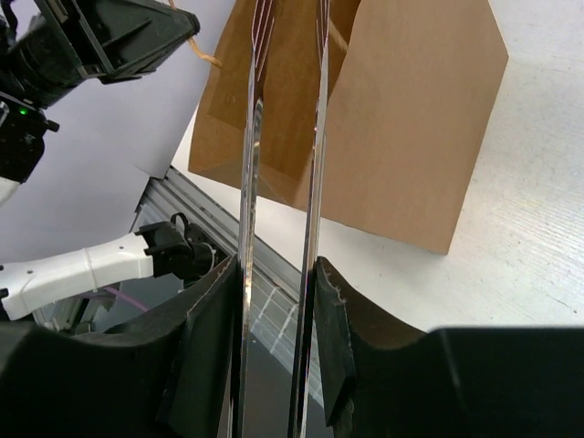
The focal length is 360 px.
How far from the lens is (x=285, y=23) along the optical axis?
0.698 ft

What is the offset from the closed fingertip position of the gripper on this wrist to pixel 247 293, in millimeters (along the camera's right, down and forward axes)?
(-10, 9, -15)

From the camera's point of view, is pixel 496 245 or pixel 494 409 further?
pixel 496 245

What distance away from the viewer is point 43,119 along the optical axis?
358 mm

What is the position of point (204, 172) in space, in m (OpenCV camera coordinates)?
(-0.070, -0.042, 0.286)

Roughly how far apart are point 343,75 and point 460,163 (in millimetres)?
248

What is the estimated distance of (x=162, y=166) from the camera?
873 millimetres

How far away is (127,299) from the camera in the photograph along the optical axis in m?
0.86

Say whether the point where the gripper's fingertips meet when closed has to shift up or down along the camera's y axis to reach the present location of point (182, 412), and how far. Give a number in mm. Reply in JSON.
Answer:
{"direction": "down", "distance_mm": 22}

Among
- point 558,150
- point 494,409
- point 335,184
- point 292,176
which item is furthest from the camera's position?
point 558,150

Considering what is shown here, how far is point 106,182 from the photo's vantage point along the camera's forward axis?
79.5cm

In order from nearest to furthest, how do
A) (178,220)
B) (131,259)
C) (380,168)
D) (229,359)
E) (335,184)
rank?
(229,359)
(335,184)
(380,168)
(131,259)
(178,220)

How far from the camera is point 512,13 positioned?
443mm

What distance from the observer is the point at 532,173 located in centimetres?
40.4

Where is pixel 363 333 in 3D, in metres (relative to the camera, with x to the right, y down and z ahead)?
(0.014, 0.022, 0.072)

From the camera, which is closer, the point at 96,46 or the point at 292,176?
the point at 292,176

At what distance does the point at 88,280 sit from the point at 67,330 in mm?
589

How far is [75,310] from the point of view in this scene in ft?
3.16

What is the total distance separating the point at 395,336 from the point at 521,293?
1.321ft

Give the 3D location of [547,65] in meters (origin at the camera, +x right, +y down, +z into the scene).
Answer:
(0.298, -0.186, 0.412)

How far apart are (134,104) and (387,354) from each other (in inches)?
33.08

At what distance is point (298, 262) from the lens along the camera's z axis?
579mm

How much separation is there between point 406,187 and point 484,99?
0.18 m

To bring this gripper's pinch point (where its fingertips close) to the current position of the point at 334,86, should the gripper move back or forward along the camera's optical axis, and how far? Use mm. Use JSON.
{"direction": "forward", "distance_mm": 66}

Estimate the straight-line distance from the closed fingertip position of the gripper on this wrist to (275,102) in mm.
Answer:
115

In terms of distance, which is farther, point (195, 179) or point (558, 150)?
point (195, 179)

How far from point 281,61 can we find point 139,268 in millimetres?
449
